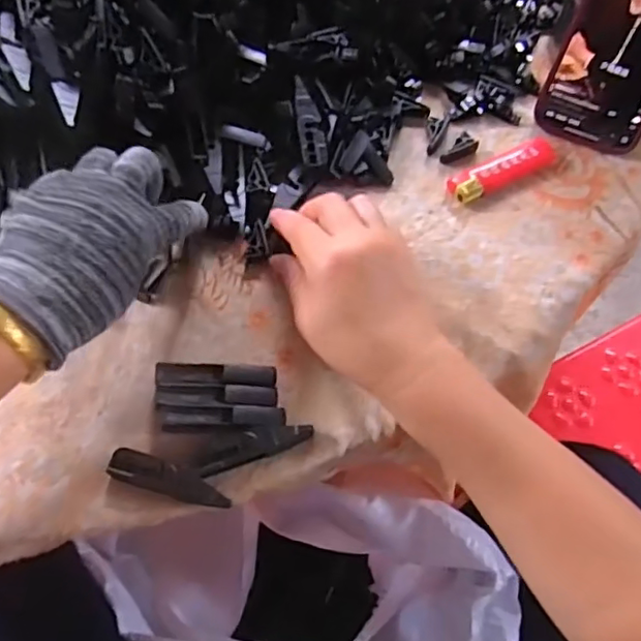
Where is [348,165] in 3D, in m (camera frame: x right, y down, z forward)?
(0.019, -0.103, 0.403)

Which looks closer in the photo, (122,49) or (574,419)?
(122,49)

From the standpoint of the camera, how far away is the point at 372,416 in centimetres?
35.0

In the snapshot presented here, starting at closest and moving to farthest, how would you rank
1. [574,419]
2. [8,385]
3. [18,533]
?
[8,385] < [18,533] < [574,419]

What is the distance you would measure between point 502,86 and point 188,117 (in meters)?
0.229

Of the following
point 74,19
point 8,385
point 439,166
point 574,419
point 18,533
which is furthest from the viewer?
point 574,419

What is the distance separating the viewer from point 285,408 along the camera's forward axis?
35.0 cm

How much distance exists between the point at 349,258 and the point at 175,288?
11.9 cm

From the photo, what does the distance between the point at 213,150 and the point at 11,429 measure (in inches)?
8.07

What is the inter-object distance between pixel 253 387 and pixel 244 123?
0.594ft

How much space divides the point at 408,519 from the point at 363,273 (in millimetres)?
244

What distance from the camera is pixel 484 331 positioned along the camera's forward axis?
14.52 inches

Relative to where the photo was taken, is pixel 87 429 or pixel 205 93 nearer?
pixel 87 429

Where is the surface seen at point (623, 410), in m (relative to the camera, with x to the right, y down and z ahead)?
(0.337, 0.100, 0.664)

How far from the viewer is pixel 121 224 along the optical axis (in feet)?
1.013

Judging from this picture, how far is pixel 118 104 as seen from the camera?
36.6 cm

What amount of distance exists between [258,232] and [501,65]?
229mm

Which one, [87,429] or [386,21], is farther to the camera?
[386,21]

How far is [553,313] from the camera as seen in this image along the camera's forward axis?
38.0cm

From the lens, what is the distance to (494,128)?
1.428 ft

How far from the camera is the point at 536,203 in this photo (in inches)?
16.07

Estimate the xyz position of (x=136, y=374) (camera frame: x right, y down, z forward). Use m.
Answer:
(-0.107, 0.031, 0.358)

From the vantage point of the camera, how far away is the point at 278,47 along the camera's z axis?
1.332 ft
